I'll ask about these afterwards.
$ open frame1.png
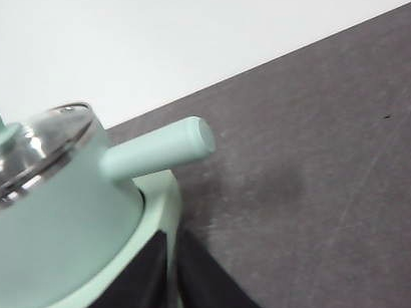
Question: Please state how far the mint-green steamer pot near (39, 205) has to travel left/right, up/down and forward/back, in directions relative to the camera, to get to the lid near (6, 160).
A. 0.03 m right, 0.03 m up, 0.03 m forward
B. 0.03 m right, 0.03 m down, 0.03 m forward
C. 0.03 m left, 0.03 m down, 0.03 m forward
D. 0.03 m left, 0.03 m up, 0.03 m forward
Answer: D

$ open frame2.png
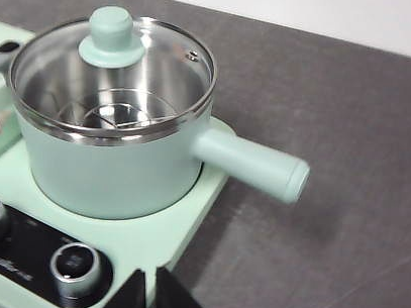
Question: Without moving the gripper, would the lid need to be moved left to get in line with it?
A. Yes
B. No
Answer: B

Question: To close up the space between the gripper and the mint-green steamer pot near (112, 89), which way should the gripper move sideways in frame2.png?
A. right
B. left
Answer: B

